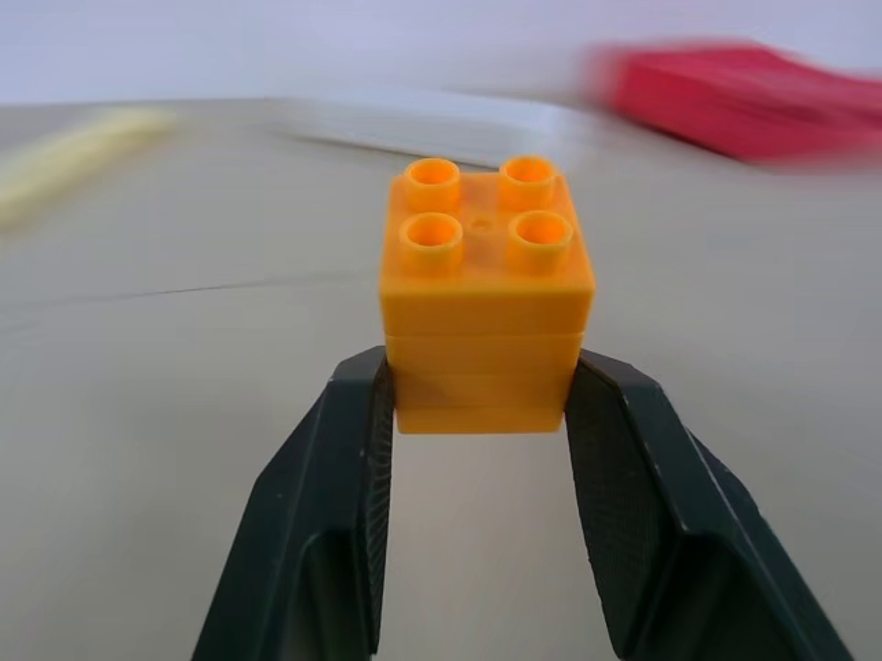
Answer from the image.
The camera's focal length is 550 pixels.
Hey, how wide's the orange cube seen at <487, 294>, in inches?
Maybe 1.2 in.
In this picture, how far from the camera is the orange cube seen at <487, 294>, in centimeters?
I'd estimate 7.9 cm.
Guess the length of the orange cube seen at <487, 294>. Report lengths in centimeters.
4.7 cm end to end.
